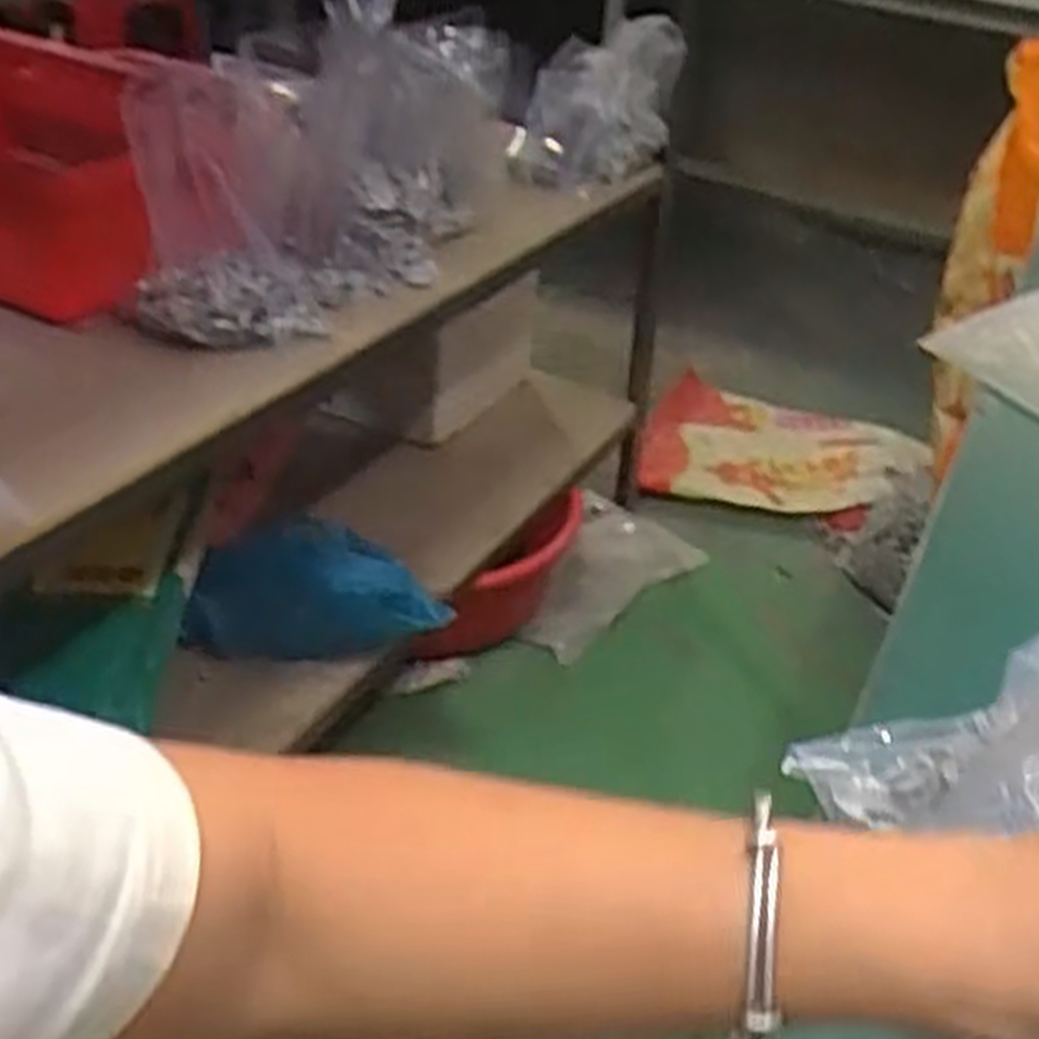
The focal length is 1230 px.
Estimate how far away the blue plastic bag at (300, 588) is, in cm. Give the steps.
Edges: (183, 614), (452, 612)
Physical size ≈ 29.2 cm
Apparent size = √((452 - 183)² + (614 - 612)²) = 269 px
Depth = focal length · physical size / apparent size = 1230 · 29.2 / 269 = 133.5 cm
